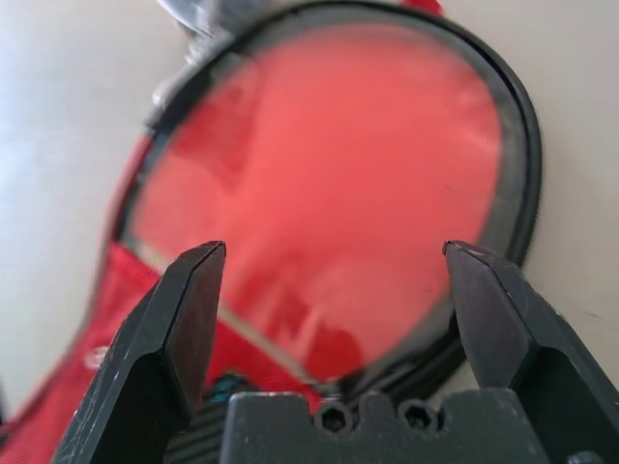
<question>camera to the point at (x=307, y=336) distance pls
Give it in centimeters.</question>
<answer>about 13.8 centimeters</answer>
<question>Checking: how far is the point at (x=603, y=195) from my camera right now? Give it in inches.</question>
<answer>about 5.2 inches</answer>
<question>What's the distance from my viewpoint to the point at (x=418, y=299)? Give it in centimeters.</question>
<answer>about 13.0 centimeters</answer>
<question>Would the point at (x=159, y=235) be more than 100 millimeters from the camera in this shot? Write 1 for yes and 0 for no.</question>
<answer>1</answer>
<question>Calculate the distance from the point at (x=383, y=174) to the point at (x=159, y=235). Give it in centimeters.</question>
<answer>about 10.2 centimeters</answer>
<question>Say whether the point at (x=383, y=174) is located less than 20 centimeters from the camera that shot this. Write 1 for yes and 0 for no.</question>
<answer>1</answer>
